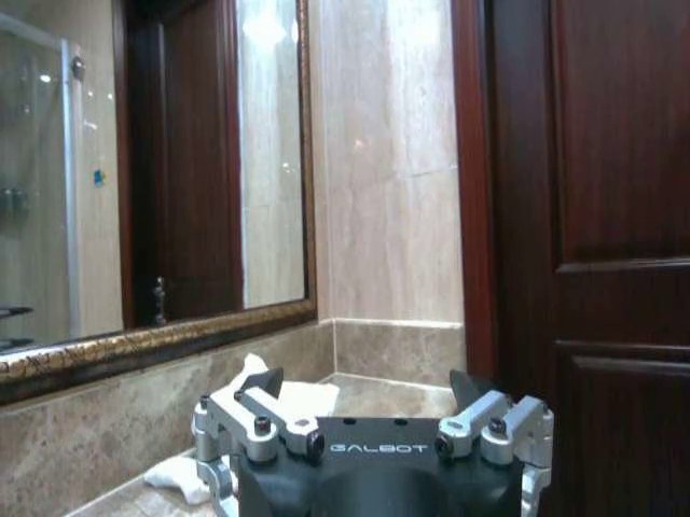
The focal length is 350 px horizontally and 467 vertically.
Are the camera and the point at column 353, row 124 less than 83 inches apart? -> yes
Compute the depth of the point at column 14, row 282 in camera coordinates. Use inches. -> 79.1 inches
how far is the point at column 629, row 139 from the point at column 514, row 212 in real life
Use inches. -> 9.8 inches
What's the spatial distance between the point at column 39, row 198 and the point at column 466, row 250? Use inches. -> 88.0 inches
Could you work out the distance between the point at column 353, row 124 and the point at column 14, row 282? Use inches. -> 87.3 inches
